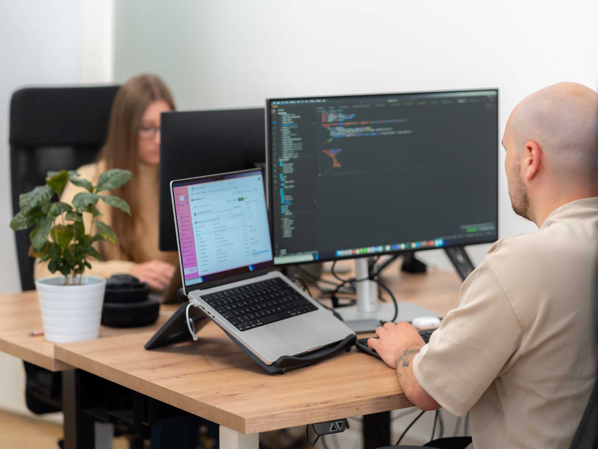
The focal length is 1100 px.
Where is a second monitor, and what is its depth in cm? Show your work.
Pixel: (381, 173)
Edges: (271, 188), (497, 157)
Size in pixels = sqrt((497 - 271)**2 + (188 - 157)**2) = 228 px
True size ~ 49.1 cm
Distance = focal length * true size / size in pixels = 1100 * 49.1 / 228 = 236.9 cm
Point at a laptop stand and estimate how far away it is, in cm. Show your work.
Pixel: (200, 319)
Edges: (162, 326), (348, 350)
Size in pixels = sqrt((348 - 162)**2 + (350 - 326)**2) = 188 px
True size ~ 37.0 cm
Distance = focal length * true size / size in pixels = 1100 * 37.0 / 188 = 216.5 cm
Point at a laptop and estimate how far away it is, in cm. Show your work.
Pixel: (244, 269)
Edges: (187, 179), (299, 355)
Size in pixels = sqrt((299 - 187)**2 + (355 - 179)**2) = 209 px
True size ~ 41.5 cm
Distance = focal length * true size / size in pixels = 1100 * 41.5 / 209 = 218.4 cm
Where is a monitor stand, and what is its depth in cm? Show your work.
Pixel: (372, 306)
Edges: (336, 307), (441, 317)
Size in pixels = sqrt((441 - 336)**2 + (317 - 307)**2) = 105 px
True size ~ 23.3 cm
Distance = focal length * true size / size in pixels = 1100 * 23.3 / 105 = 244.1 cm
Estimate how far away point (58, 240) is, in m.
2.252
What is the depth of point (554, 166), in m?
1.847
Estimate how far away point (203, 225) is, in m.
2.163
